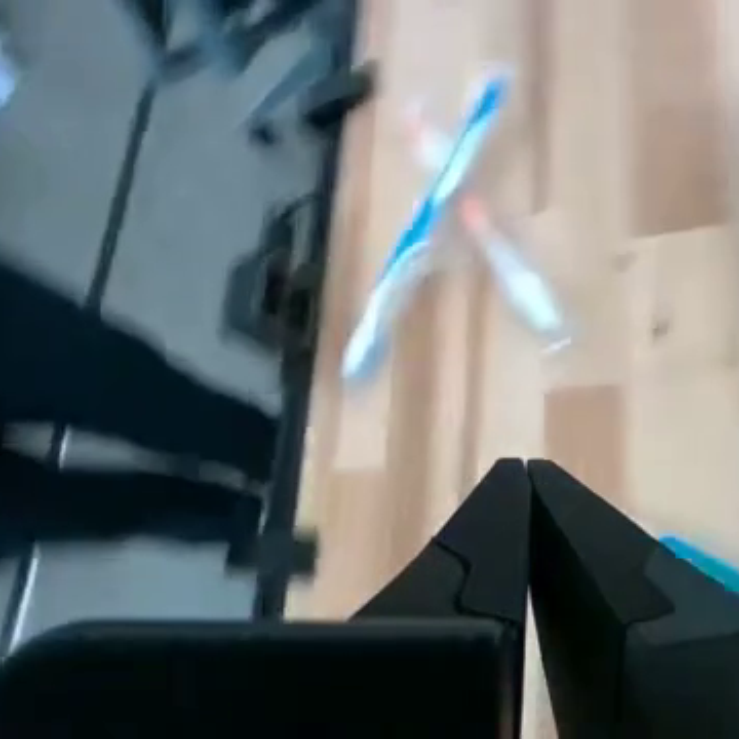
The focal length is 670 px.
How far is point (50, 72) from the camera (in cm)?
246.9
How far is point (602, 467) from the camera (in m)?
0.302
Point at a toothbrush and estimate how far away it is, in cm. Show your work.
Pixel: (409, 265)
Opposite edges: (350, 378), (502, 73)
Size in pixels = √((502 − 350)² + (378 − 73)²) = 341 px
True size ≈ 19.0 cm
Distance from the camera = focal length × true size ÷ size in pixels = 670 × 19.0 ÷ 341 = 37.3 cm
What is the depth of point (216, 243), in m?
1.771
